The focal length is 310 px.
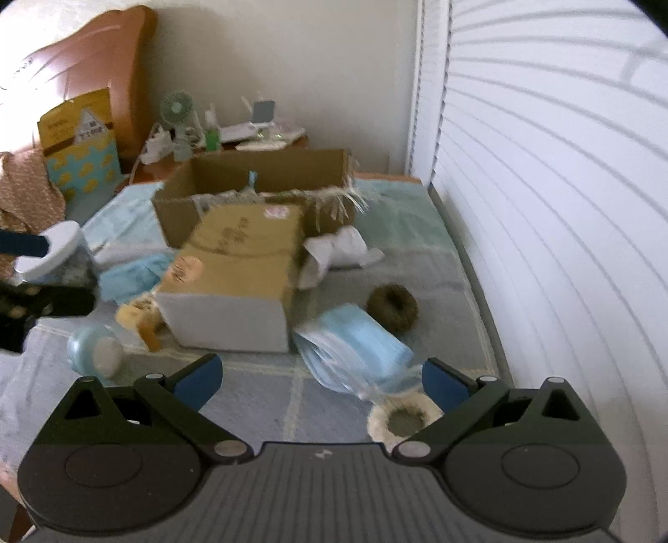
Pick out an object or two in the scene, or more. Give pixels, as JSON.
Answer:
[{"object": "white lid", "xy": [54, 255]}]

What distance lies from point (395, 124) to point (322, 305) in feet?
2.777

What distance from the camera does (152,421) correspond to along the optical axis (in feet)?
0.223

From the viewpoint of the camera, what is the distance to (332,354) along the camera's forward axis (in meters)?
0.192

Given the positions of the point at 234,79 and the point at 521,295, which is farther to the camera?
the point at 234,79

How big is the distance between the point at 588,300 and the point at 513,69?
213mm

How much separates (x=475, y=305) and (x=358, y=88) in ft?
2.791

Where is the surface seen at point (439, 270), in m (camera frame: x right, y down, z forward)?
(0.116, -0.015, 0.296)

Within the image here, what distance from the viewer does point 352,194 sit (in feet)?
0.967

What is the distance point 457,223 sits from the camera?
1.237 ft

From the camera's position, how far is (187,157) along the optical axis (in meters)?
0.786

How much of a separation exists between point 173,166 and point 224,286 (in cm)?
72.8

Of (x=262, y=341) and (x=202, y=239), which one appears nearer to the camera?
(x=262, y=341)

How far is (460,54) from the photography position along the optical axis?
31.2 centimetres

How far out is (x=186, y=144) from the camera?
77.3 centimetres

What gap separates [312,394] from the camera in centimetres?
20.6

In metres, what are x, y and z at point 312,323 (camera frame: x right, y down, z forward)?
(-0.008, 0.026, 0.221)

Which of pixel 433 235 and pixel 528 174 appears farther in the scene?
pixel 433 235
